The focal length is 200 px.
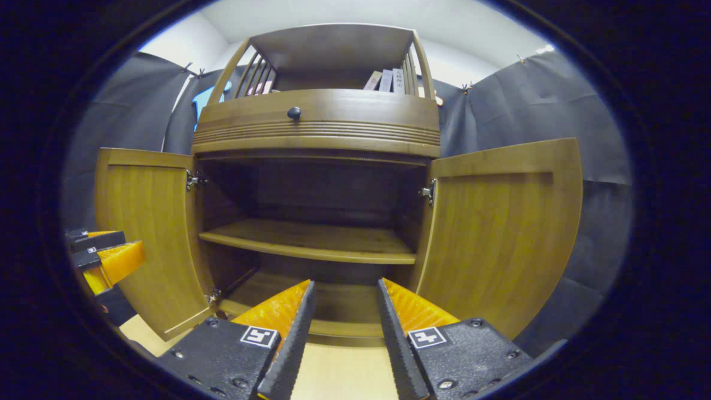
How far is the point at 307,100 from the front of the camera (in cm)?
32.8

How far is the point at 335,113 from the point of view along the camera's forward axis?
32.9 cm

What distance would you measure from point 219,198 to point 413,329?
0.555 meters

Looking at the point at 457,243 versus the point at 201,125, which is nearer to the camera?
the point at 457,243

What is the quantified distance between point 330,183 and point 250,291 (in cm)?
51.9

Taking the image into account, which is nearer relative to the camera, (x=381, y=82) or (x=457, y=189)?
(x=457, y=189)

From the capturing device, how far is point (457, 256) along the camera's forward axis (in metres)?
0.254

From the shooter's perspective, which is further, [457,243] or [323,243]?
[323,243]

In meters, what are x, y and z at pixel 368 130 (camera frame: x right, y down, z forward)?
(0.024, -0.144, 0.329)

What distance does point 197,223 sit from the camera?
1.144ft

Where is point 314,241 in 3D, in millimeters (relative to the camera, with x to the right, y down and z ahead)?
(-95, 110, 425)

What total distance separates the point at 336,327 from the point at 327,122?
1.992 feet

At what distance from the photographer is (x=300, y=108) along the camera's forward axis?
327 millimetres

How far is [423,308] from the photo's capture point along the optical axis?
0.093 metres

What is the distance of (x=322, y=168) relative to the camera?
2.083ft

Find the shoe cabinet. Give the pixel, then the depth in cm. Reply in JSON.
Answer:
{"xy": [314, 125], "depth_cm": 32.7}

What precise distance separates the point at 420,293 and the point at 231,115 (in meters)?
0.602

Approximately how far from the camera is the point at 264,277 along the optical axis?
641mm
